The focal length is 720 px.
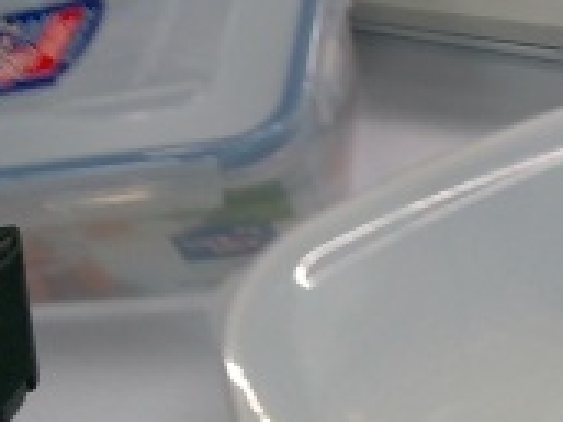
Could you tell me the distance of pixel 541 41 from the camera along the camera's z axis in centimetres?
25.7

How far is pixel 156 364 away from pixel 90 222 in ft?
0.167

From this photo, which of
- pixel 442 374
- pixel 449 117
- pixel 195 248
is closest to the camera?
pixel 442 374

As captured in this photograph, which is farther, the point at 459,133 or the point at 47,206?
the point at 459,133

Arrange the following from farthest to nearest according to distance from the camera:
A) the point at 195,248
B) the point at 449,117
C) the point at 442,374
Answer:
the point at 449,117
the point at 195,248
the point at 442,374

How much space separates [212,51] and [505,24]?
11.5cm

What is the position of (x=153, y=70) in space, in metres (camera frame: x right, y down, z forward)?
(-0.039, -0.042, 0.219)

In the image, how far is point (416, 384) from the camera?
0.196m

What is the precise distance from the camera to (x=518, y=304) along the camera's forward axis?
0.202m

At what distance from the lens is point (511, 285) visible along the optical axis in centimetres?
20.7

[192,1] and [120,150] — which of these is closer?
[120,150]

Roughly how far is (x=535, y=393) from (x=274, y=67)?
113 millimetres

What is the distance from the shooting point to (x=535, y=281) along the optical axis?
205mm

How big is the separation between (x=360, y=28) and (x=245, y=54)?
0.109m

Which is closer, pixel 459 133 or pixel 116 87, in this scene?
pixel 116 87

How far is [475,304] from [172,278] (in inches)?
3.90

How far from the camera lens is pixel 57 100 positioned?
0.728 feet

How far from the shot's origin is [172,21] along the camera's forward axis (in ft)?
0.770

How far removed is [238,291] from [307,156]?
5.9 cm

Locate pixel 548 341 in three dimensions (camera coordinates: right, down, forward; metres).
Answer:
(0.073, 0.035, 0.192)

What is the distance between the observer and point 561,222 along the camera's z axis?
0.216 metres

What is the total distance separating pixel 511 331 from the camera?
7.77 inches

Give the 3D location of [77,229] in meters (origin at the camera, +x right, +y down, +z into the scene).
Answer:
(-0.060, 0.005, 0.213)
